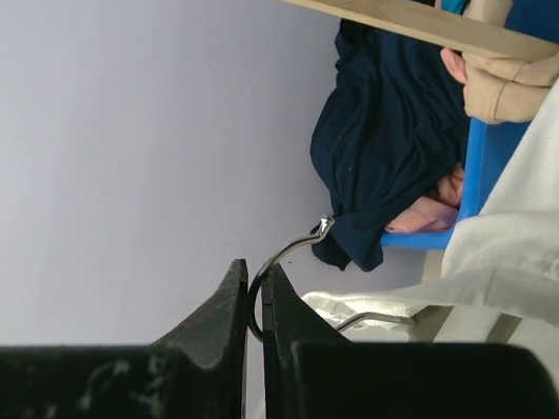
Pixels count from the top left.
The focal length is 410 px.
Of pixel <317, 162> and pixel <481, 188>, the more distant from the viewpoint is pixel <317, 162>.
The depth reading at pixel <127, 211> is 0.637 m.
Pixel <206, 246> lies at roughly 0.664 m from the camera.
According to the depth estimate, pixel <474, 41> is 0.347 m from the camera.
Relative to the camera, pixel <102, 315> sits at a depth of 0.629 m.
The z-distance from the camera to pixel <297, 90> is 0.696 m.
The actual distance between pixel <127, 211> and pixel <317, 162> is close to 0.307 m.
